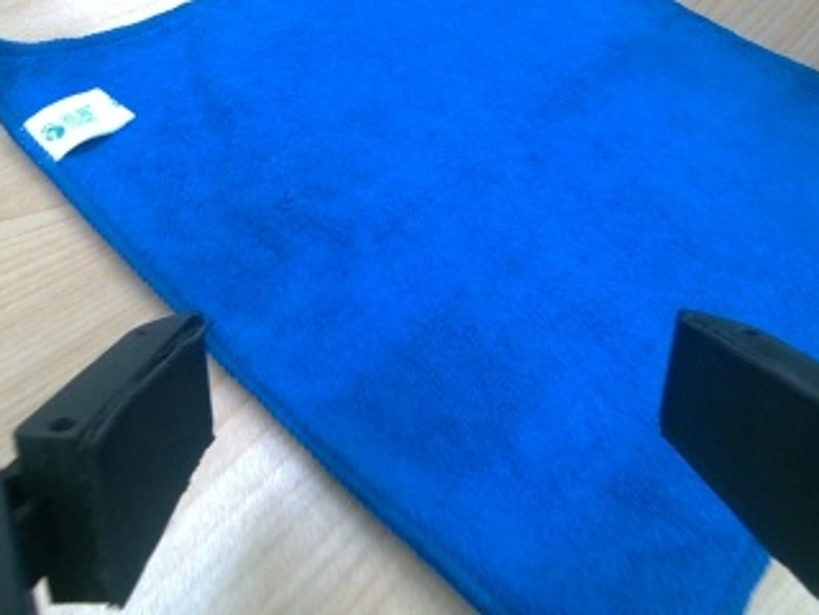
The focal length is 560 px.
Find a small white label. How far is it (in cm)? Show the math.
Location: (88, 116)
Edges: (37, 140), (114, 101)
Size in the image = sqrt((114 - 37)**2 + (140 - 101)**2) = 86 px
True size ~ 3.3 cm
Depth = focal length * true size / size in the image = 560 * 3.3 / 86 = 21.5 cm
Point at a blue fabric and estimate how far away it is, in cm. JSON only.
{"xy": [438, 185], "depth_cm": 21.1}
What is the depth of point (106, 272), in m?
0.180
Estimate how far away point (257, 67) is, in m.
0.235
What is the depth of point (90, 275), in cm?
17.9
